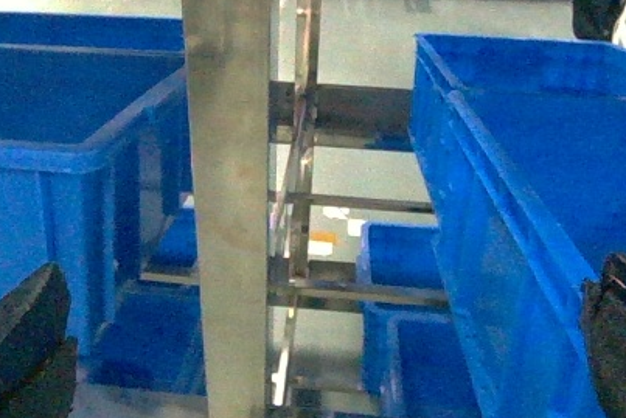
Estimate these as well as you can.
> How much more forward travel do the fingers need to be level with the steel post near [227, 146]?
17.7 cm along the approach axis.
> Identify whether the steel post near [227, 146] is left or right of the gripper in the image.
That's left.
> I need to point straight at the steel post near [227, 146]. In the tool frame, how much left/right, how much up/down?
Move 3.2 cm left and 7.9 cm down.
